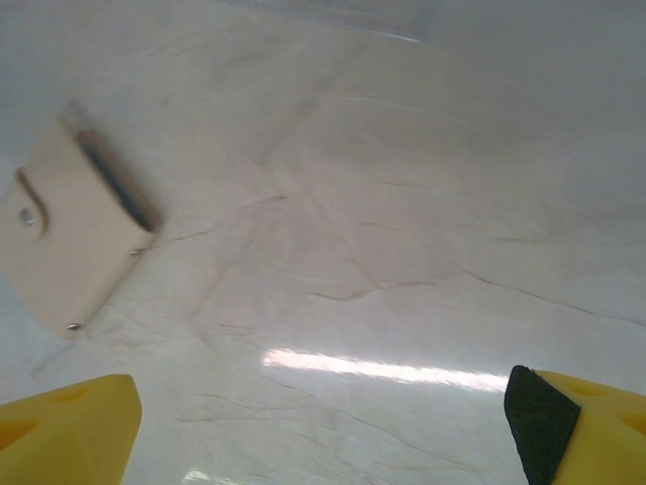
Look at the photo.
more remote of pixel 435,396 and the card holder located at 66,243 ... card holder located at 66,243
depth at pixel 227,265 (cm) ... 19.4
depth reading for pixel 597,209 (cm) ... 13.3
nearest to cam (pixel 478,271|pixel 258,128) ... pixel 478,271
pixel 495,445 depth (from camera) (cm) ... 16.1
camera-to-pixel 357,146 distance (cm) ... 16.0
